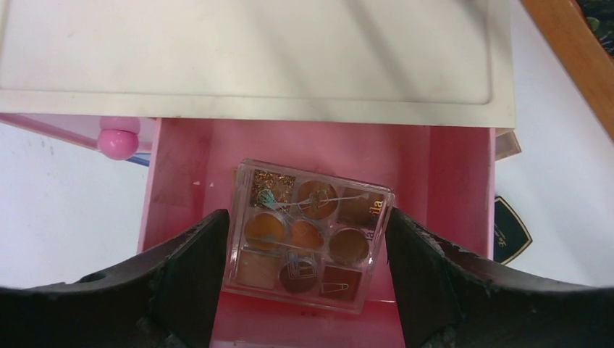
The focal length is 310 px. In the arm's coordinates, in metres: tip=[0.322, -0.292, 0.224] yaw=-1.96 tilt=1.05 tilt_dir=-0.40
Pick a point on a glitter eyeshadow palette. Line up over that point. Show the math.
Glitter eyeshadow palette: at (310, 217)
Spot straight below the gripper: (307, 215)
Error right in the picture ≈ 0.001 m
Error up in the picture ≈ -0.001 m
Picture right, in the arm's axes = (cos(yaw), sin(yaw)) = (cos(-1.96), sin(-1.96)) = (-0.379, -0.925)
Picture up, in the arm's axes = (-sin(yaw), cos(yaw)) = (0.925, -0.379)
Move = error right * picture right + error up * picture up = 0.001 * (-0.379, -0.925) + (-0.001) * (0.925, -0.379) = (-0.001, -0.001) m
New position = tip + move = (0.322, -0.292) + (-0.001, -0.001) = (0.321, -0.293) m
Length of the move = sqrt((-0.001)^2 + (-0.001)^2) = 0.001 m
Lined up before moving (within 0.02 m)? 0.001 < 0.02, so yes
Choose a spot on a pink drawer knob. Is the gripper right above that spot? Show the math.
Pink drawer knob: at (118, 138)
Spot straight below the gripper: (307, 215)
Error right in the picture ≈ -0.097 m
Error up in the picture ≈ 0.040 m
Picture right, in the arm's axes = (cos(yaw), sin(yaw)) = (cos(-1.96), sin(-1.96)) = (-0.379, -0.925)
Picture up, in the arm's axes = (-sin(yaw), cos(yaw)) = (0.925, -0.379)
Move = error right * picture right + error up * picture up = -0.097 * (-0.379, -0.925) + 0.040 * (0.925, -0.379) = (0.074, 0.075) m
New position = tip + move = (0.322, -0.292) + (0.074, 0.075) = (0.396, -0.217) m
Length of the move = sqrt(0.074^2 + 0.075^2) = 0.105 m
Lined up (within 0.02 m)? 0.105 >= 0.02, so no
